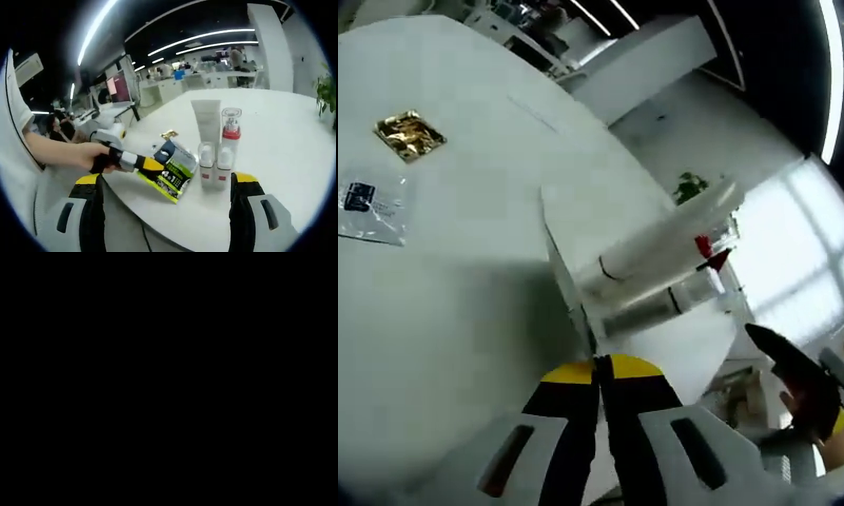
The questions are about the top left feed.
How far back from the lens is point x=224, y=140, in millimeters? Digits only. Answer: 196
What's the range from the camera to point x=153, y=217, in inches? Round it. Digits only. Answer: 7
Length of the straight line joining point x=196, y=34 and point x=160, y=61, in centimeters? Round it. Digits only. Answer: 220
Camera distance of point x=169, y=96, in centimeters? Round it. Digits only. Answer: 298
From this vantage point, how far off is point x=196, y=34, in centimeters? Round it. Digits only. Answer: 327
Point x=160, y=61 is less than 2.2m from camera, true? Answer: No.
